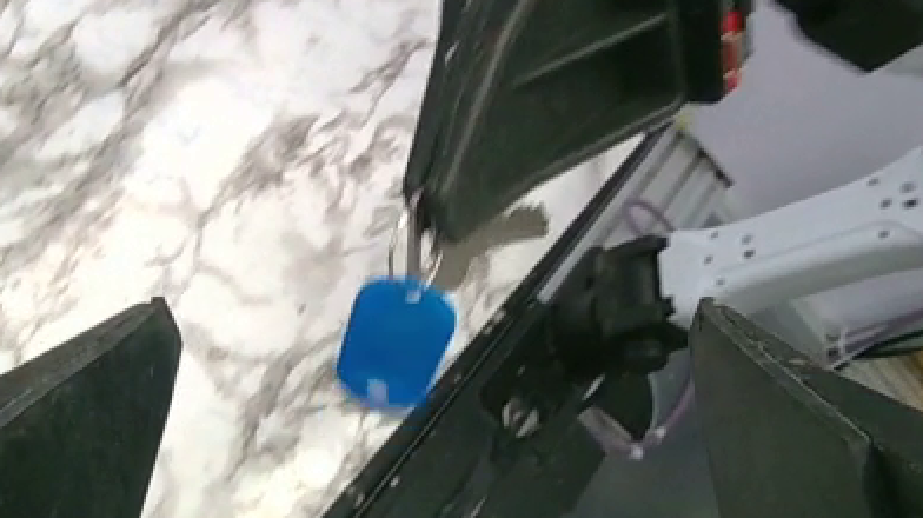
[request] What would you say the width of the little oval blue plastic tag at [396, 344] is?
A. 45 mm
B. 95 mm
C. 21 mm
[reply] C
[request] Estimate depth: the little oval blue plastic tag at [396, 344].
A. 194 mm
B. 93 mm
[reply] A
